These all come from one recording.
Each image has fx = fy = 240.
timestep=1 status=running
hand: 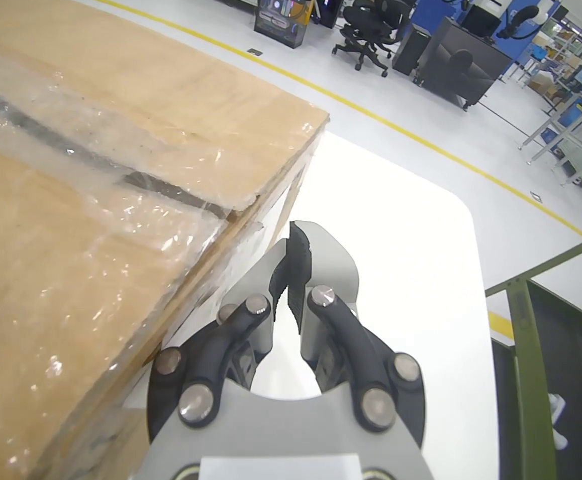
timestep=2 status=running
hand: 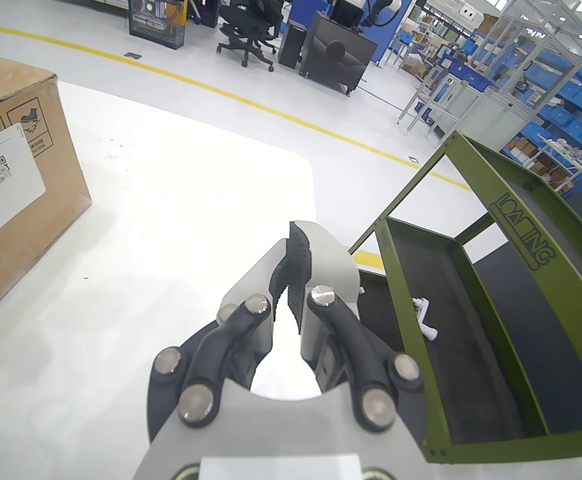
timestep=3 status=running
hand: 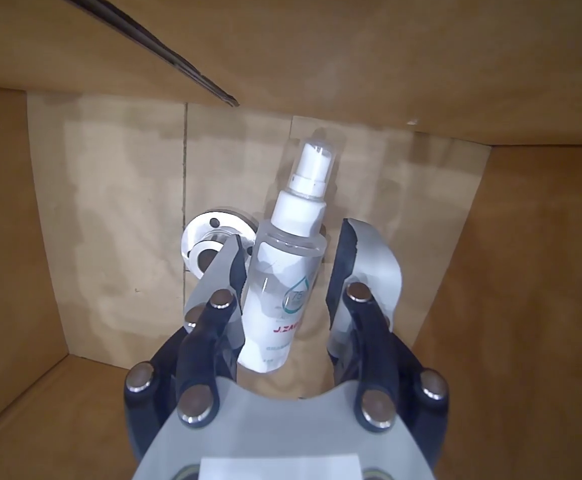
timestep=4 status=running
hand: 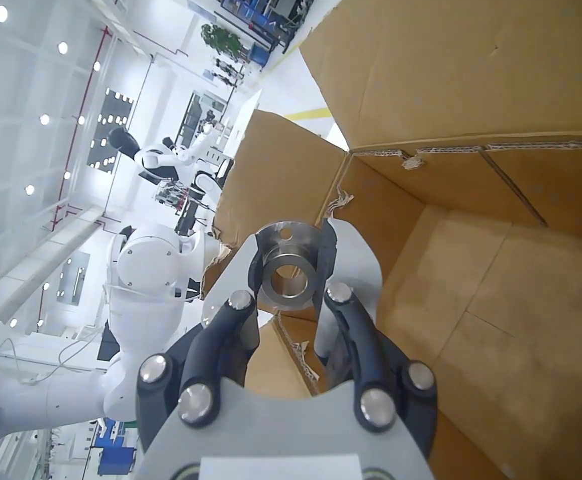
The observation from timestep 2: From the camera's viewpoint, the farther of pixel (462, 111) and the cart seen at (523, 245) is pixel (462, 111).
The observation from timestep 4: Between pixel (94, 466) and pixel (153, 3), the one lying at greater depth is pixel (153, 3).
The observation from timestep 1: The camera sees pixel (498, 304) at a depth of 1.26 m.
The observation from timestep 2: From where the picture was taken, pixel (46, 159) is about 0.23 m away.
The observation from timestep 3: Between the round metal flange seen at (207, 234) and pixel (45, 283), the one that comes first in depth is the round metal flange seen at (207, 234).
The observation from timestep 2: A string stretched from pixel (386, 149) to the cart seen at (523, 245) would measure 2.33 m.
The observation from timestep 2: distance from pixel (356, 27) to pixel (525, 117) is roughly 2.33 m
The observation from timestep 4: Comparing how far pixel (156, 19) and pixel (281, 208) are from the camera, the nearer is pixel (281, 208).
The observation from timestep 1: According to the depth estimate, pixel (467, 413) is 0.24 m from the camera.
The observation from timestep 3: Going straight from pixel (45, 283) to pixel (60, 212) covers 0.07 m.
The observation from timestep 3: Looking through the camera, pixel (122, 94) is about 0.14 m away.
